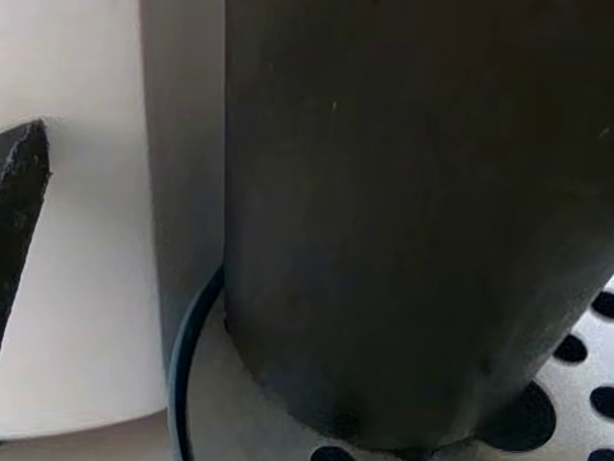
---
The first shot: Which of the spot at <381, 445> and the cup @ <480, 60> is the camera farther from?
the spot at <381, 445>
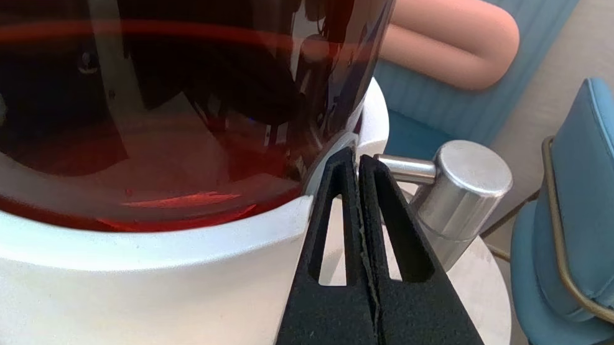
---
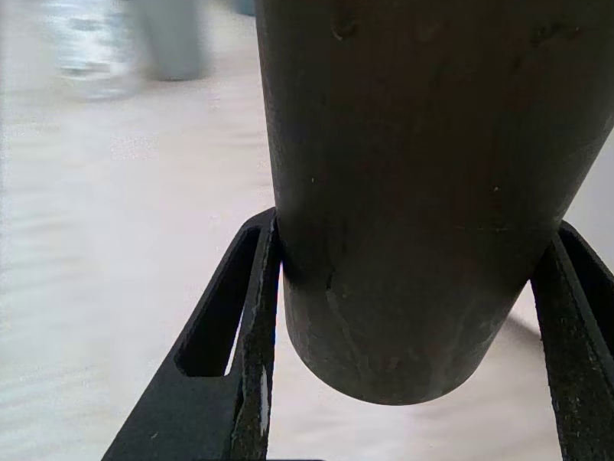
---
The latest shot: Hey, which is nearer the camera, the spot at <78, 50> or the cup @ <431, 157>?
the cup @ <431, 157>
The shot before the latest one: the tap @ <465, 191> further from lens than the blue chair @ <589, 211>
nope
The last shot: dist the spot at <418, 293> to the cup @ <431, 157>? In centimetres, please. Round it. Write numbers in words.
three centimetres
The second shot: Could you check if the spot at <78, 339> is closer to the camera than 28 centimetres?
yep
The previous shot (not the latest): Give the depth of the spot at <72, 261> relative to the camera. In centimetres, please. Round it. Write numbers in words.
eleven centimetres
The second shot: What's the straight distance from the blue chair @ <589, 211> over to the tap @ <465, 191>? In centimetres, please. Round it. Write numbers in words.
seventy-two centimetres
